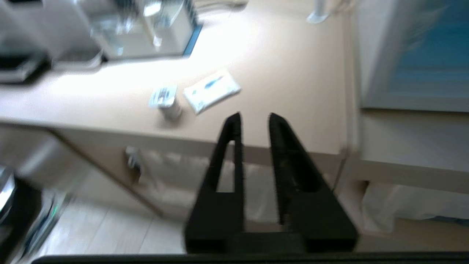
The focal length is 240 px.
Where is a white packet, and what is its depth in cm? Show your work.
Position in the image: (218, 86)
Edges: (189, 102), (233, 79)
Span in pixels = √((233 − 189)² + (102 − 79)²) = 50 px
True span ≈ 12.9 cm
Depth = focal length × true span / span in pixels = 240 × 12.9 / 50 = 61.9 cm
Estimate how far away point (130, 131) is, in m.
0.58
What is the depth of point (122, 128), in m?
0.59
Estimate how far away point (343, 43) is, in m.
0.62
